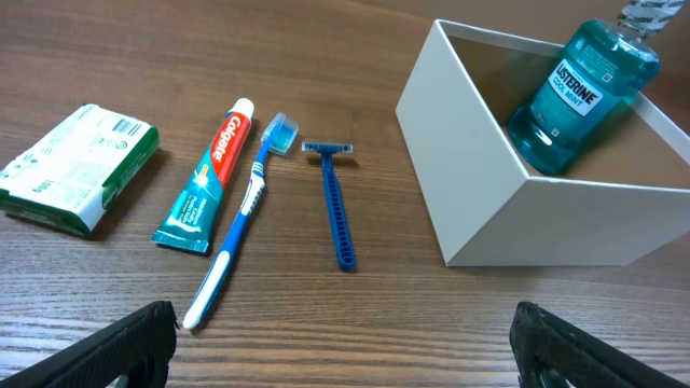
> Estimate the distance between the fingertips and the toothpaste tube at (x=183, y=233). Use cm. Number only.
16
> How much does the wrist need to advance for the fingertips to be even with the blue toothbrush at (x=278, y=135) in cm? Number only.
22
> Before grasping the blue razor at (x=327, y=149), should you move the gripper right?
No.
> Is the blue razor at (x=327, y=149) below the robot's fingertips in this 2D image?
No.
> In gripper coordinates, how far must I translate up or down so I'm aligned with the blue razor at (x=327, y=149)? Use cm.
2 down
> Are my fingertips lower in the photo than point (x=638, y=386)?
No.
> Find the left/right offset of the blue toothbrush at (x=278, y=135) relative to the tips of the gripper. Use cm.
6 to the left
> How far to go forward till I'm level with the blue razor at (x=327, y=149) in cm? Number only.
21
